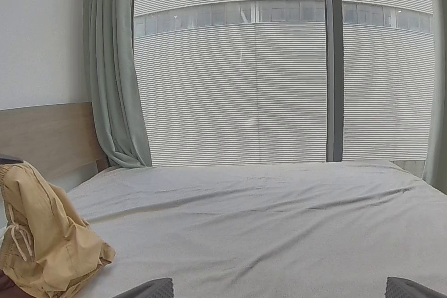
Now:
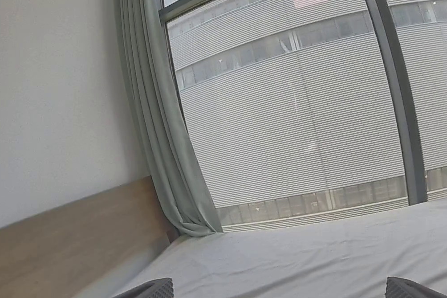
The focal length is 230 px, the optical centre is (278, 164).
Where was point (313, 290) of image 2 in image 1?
[228, 204]
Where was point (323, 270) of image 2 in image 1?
[239, 193]
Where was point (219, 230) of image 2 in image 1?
[149, 165]
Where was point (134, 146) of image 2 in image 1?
[80, 71]
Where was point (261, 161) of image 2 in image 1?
[199, 104]
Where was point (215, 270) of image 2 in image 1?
[141, 190]
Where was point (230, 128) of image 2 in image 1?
[176, 69]
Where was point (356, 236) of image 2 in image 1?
[273, 176]
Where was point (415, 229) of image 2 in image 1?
[324, 176]
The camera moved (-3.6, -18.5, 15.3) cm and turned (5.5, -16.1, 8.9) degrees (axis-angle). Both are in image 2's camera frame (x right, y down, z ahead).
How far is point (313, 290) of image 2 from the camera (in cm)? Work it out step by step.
Same point in image 1: (228, 204)
Lens distortion: too large to triangulate
Estimated depth ≈ 74.2 cm
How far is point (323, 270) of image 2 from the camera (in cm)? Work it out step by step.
Same point in image 1: (239, 193)
Lens distortion: too large to triangulate
Estimated depth ≈ 84.5 cm
